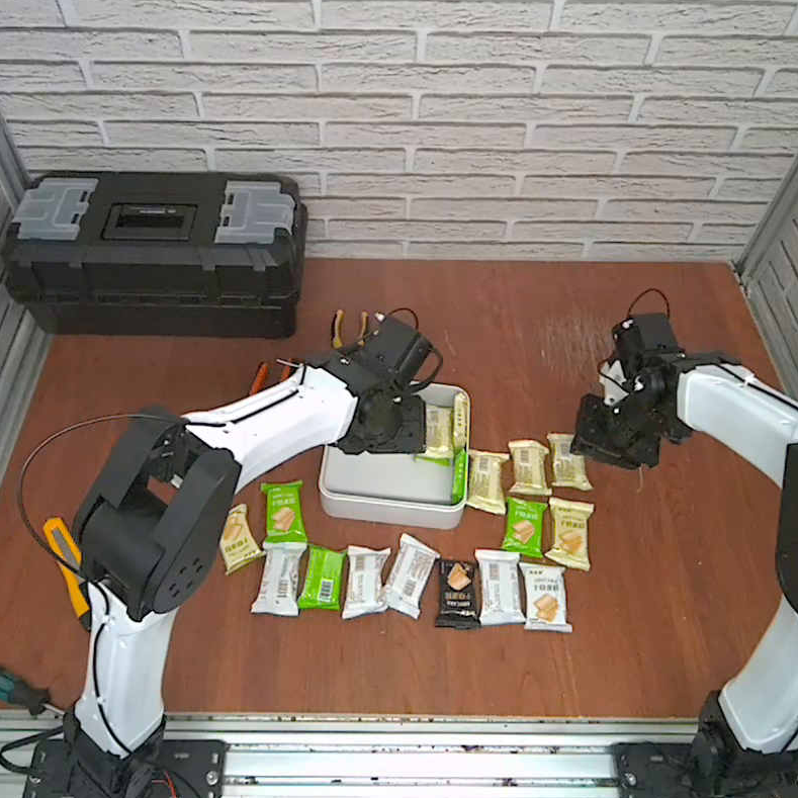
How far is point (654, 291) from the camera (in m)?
0.848
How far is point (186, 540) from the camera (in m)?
0.508
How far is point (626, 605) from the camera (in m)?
0.877
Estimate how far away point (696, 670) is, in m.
0.833
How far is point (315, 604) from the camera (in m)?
0.867
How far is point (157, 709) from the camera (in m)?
0.656
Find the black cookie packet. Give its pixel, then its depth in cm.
(457, 579), 87.6 cm
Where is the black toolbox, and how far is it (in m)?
(177, 255), 0.997 m
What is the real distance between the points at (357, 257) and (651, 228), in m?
0.495
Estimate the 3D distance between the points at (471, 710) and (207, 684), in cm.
29.5
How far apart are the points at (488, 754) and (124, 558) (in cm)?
49.8
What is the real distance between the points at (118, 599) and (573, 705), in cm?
53.3
